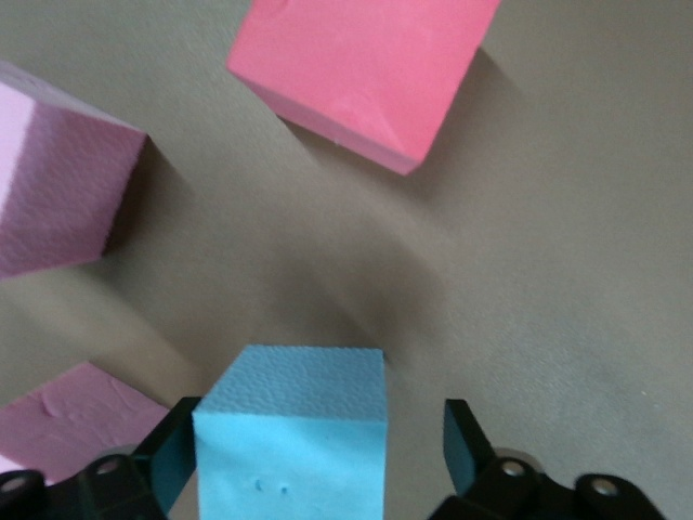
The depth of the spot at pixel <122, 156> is 16.5 centimeters.
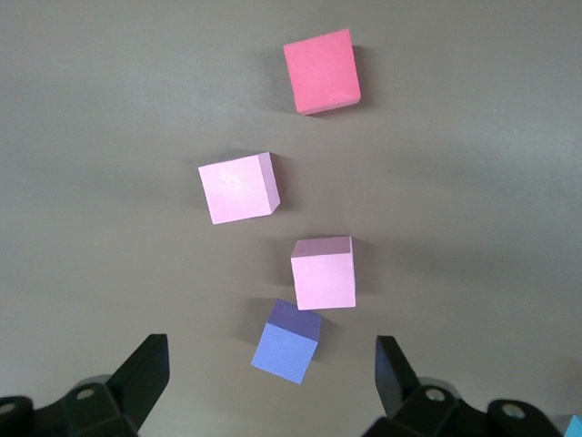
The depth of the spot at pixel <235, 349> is 47.0 centimeters.
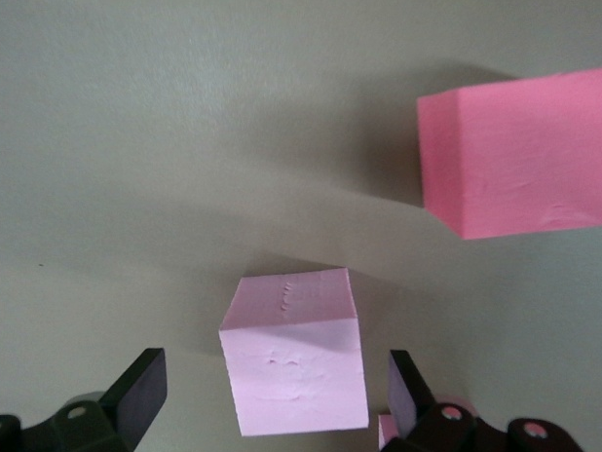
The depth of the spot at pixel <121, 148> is 20.9 centimeters.
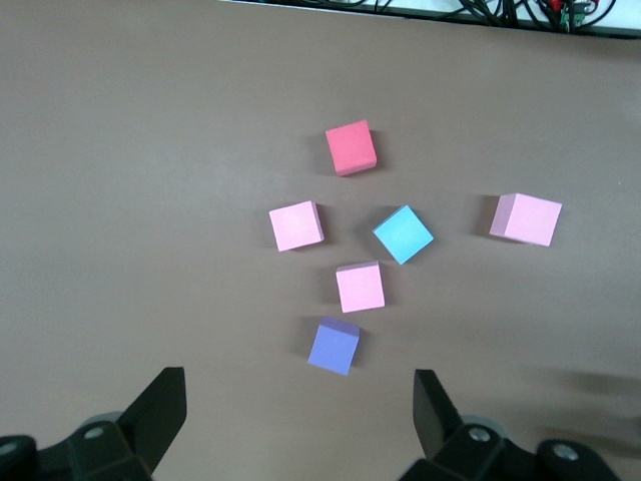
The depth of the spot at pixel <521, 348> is 59.9 centimeters.
